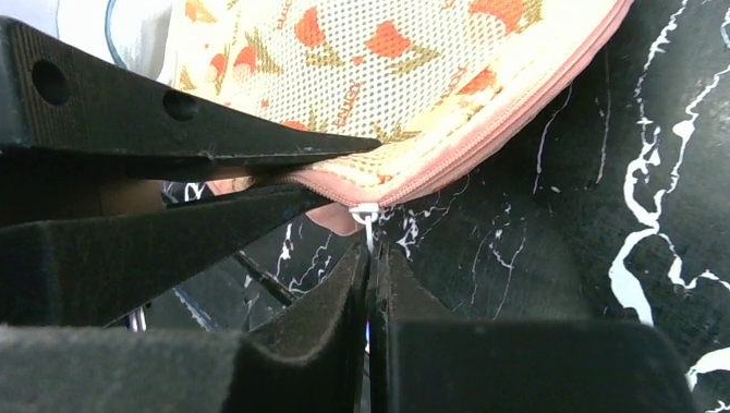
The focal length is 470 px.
The picture puts the surface at (x=462, y=113) at a depth of thirteen centimetres.
The z-distance from the camera to the surface at (x=497, y=289) is twenty-three centimetres.
The 3D distance between the surface at (x=409, y=275) and the surface at (x=259, y=227) comes to five centimetres.
